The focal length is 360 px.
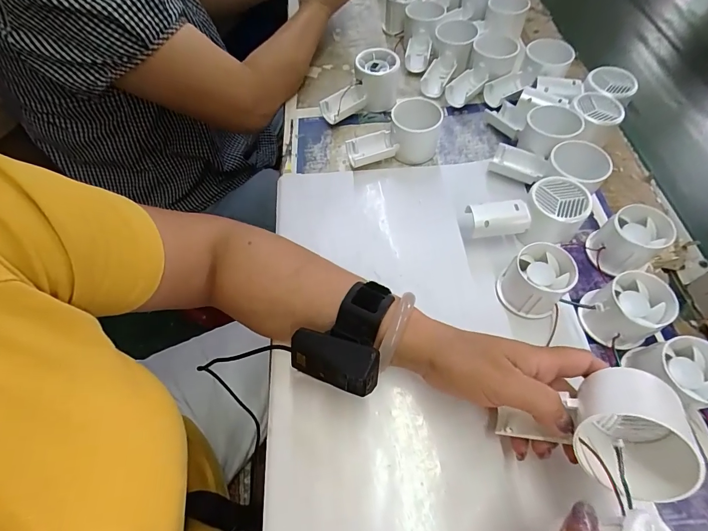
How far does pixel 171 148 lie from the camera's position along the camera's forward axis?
0.574m

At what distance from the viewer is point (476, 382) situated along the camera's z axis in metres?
0.244

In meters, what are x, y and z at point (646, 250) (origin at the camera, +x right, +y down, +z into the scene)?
(0.268, -0.013, 0.333)

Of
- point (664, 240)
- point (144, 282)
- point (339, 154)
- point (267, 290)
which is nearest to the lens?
point (144, 282)

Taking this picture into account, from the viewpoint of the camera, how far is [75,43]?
377 mm

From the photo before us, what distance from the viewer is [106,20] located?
359 mm

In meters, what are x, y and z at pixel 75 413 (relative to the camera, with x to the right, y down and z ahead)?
(-0.143, 0.076, 0.188)

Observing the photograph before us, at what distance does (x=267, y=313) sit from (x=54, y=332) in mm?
147

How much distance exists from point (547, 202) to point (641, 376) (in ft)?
0.589

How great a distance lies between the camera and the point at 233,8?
692 mm

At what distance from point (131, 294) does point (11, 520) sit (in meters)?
0.133

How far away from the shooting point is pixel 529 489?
0.930 ft

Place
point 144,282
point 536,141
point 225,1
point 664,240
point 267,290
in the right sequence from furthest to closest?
point 225,1 > point 536,141 > point 664,240 > point 267,290 > point 144,282

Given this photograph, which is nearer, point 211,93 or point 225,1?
point 211,93

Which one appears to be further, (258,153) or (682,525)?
(258,153)

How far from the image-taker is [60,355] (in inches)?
7.52

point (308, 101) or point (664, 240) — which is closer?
point (664, 240)

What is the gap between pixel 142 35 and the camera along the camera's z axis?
379 mm

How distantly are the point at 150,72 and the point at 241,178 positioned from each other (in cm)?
26.2

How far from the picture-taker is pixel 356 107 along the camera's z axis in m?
0.484

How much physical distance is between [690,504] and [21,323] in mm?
447

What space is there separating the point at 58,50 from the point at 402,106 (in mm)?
376

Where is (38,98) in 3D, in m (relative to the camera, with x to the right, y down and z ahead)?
(-0.393, -0.208, 0.454)
